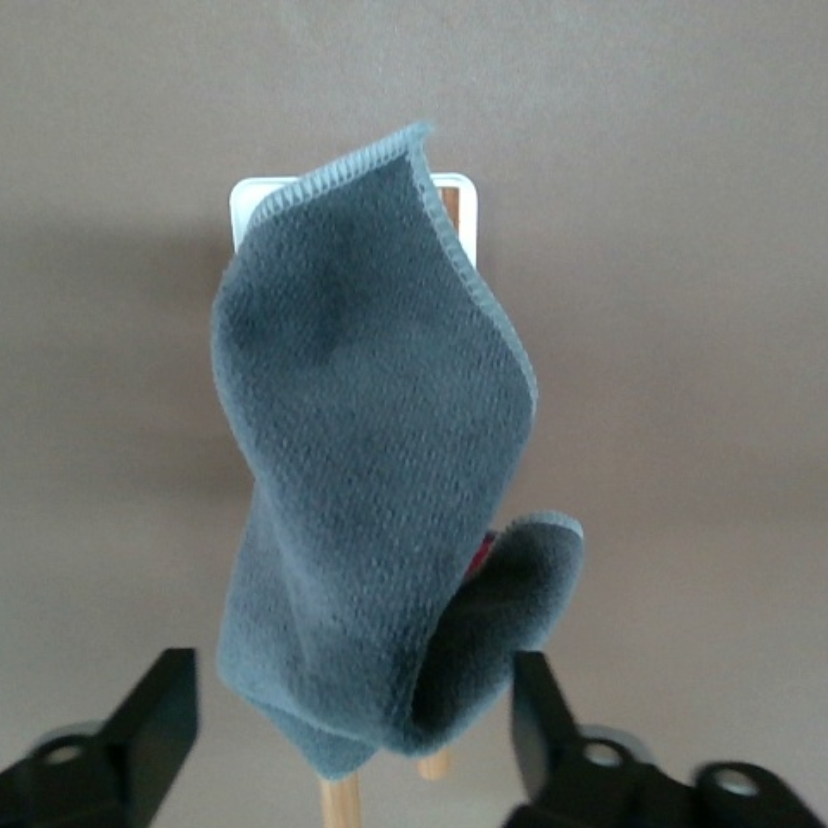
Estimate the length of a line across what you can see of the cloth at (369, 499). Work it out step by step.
True span ≈ 13.9 cm
Endpoints: (276, 191), (444, 744)
Apparent span = √((444 − 276)² + (744 − 191)²) = 578 px
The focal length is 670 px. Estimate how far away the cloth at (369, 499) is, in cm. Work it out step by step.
Depth = focal length × true span / apparent span = 670 × 13.9 / 578 = 16.1 cm
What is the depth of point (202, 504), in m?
0.34
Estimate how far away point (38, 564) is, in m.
0.34
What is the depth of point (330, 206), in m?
0.16
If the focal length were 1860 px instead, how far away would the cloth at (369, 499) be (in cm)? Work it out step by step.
Depth = focal length × true span / apparent span = 1860 × 13.9 / 578 = 44.7 cm
